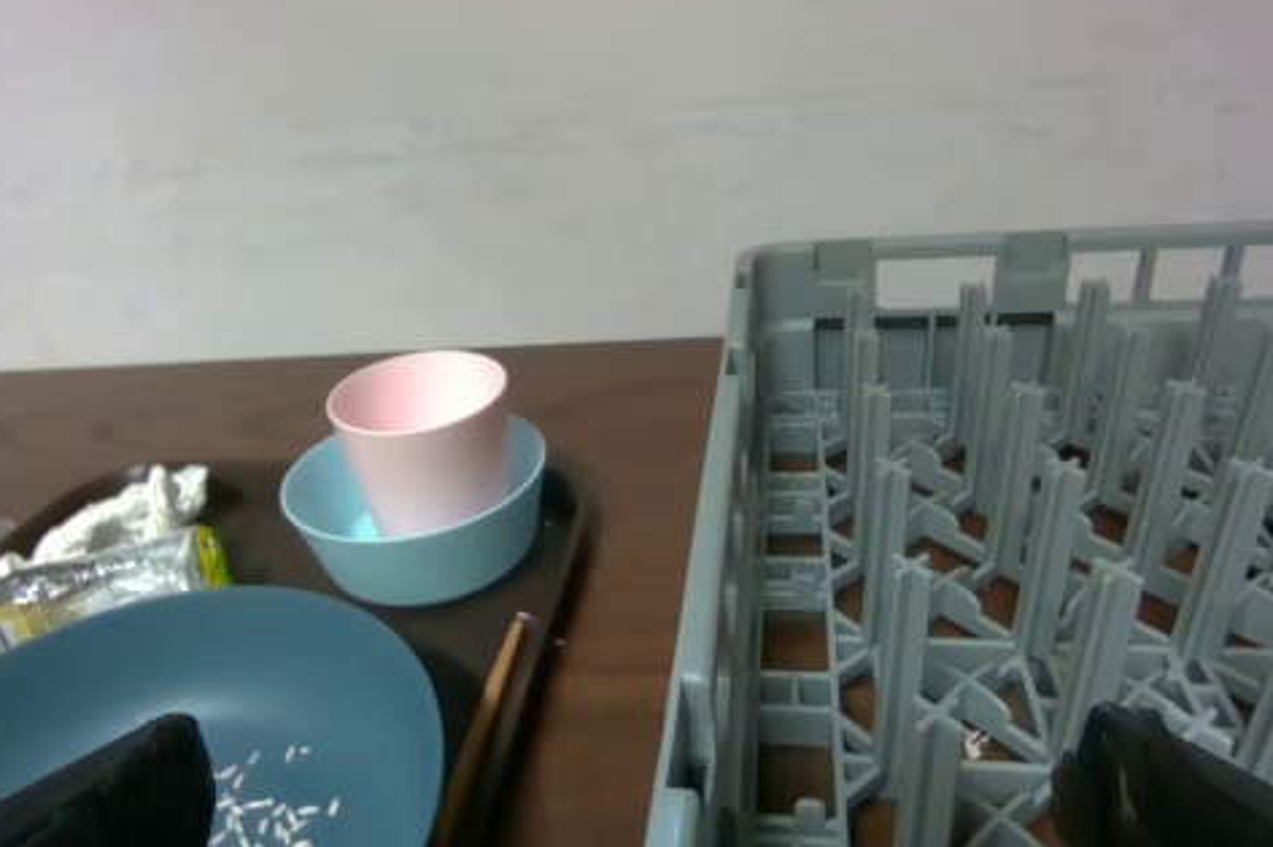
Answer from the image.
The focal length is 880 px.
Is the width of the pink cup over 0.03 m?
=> yes
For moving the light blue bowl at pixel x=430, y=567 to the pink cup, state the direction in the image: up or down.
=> up
